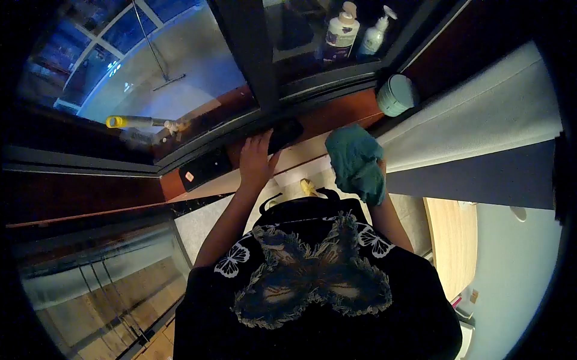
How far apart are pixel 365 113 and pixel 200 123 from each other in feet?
1.634

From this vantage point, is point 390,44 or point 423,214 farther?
point 423,214

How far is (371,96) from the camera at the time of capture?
0.479 metres

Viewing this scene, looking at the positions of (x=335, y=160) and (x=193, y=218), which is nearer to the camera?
(x=335, y=160)

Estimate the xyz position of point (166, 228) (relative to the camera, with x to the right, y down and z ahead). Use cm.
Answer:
(-106.8, 44.7, 137.1)

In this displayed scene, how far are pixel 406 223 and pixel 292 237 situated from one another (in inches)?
71.08

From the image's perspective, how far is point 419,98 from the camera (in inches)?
14.65

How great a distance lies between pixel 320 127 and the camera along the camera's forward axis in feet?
1.588

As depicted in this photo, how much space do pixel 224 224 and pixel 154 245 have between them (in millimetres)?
1421

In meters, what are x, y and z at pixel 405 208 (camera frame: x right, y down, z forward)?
(1.084, 0.275, 1.397)

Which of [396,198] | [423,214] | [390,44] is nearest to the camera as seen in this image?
[390,44]

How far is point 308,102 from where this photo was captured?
0.460 metres

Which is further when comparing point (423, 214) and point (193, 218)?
point (193, 218)

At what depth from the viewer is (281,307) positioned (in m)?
0.157

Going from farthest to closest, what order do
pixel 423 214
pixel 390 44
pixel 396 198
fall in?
pixel 396 198, pixel 423 214, pixel 390 44

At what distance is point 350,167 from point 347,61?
0.322m

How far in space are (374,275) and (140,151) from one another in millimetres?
649

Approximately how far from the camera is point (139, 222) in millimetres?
1105

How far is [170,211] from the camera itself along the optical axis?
1.403 meters

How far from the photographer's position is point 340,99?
0.471m

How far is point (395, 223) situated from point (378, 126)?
35.7 centimetres

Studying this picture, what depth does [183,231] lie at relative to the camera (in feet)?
4.935

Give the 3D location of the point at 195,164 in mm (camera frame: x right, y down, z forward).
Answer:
(-256, -39, 481)
